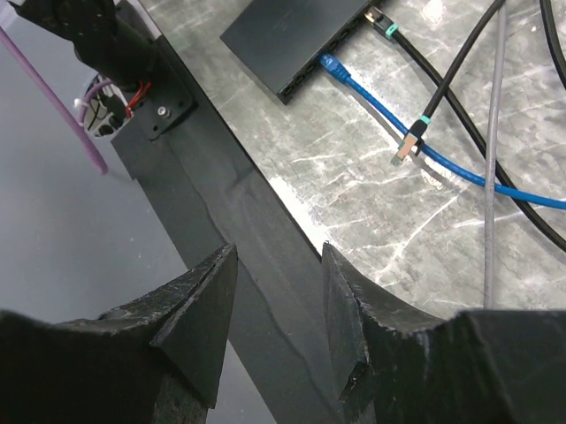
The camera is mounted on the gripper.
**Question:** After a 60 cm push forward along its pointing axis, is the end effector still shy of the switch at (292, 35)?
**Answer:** No.

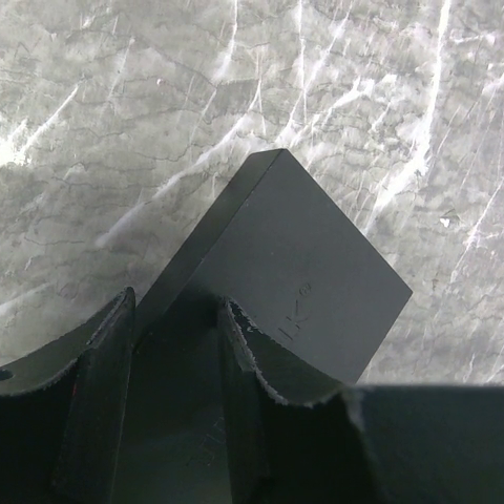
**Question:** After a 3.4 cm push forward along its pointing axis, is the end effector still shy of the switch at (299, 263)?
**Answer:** No.

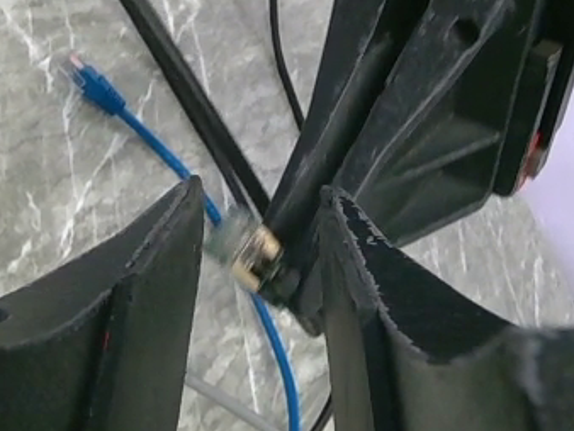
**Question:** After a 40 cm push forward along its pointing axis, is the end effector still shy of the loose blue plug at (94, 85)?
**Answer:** No.

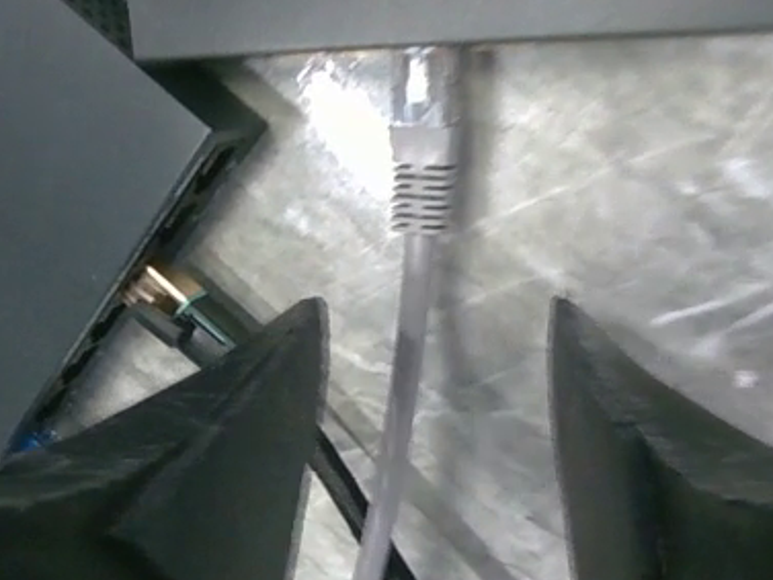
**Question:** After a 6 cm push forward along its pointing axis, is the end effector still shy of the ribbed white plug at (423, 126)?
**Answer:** No.

